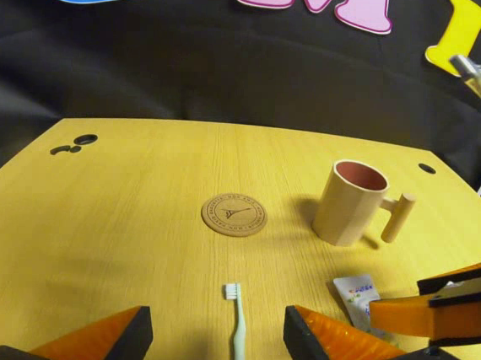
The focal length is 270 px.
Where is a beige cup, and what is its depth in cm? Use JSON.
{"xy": [339, 221], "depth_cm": 31.6}
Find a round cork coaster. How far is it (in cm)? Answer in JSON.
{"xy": [234, 214], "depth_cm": 37.5}
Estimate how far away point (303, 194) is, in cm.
43.3
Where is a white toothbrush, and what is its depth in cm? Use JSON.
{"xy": [234, 294], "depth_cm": 26.2}
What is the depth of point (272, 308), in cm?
25.2
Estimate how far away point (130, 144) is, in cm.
54.9
